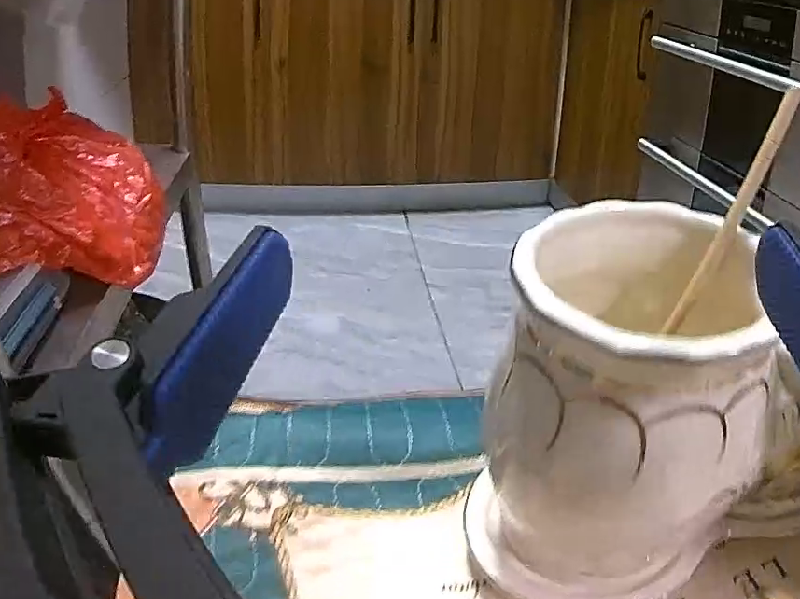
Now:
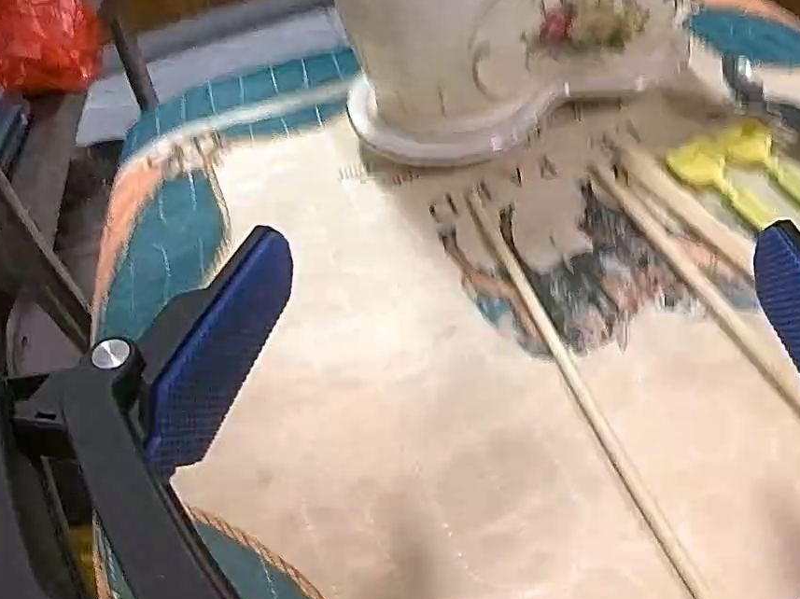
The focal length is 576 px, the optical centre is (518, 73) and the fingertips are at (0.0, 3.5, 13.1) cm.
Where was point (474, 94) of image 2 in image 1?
[633, 564]
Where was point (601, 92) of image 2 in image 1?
[760, 535]
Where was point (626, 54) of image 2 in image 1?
out of view
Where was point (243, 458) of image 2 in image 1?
out of view
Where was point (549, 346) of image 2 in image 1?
out of view
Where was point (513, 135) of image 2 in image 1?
[658, 593]
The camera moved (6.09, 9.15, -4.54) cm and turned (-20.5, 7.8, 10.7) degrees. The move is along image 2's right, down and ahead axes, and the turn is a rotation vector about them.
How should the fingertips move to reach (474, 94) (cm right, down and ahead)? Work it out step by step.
In image 1: (633, 564)
Lens distortion: too large to triangulate
Depth ≈ 24.0 cm
Right of the camera = (x - centre x) * depth / focal length = (474 - 518) * 24.0 / 576 = -1.8 cm
Down from the camera = (y - centre y) * depth / focal length = (94 - 73) * 24.0 / 576 = 0.9 cm
Offset = (right, down, depth) - fingertips = (-1.8, 0.9, 24.0) - (0.0, 3.5, 13.1) = (-1.8, -2.6, 10.9) cm
If I closed now, would that point be between the fingertips? no
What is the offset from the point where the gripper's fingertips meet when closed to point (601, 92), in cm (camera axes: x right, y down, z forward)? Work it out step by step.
In image 1: (760, 535)
Lens distortion: too large to triangulate
Depth ≈ 28.2 cm
Right of the camera = (x - centre x) * depth / focal length = (601 - 518) * 28.2 / 576 = 4.1 cm
Down from the camera = (y - centre y) * depth / focal length = (92 - 73) * 28.2 / 576 = 0.9 cm
Offset = (right, down, depth) - fingertips = (4.1, 0.9, 28.2) - (0.0, 3.5, 13.1) = (4.1, -2.6, 15.1) cm
If I closed now, would that point be between the fingertips? no
